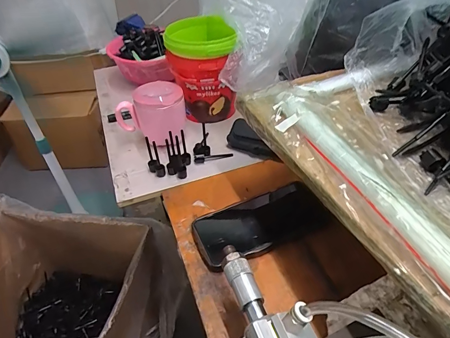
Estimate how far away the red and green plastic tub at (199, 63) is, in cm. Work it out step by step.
Endpoints: (200, 15), (200, 123)
True size ≈ 19.5 cm
Size in pixels = 123 − 15 = 108 px
Focal length ≈ 320 px
Depth = focal length × true size / size in pixels = 320 × 19.5 / 108 = 57.8 cm
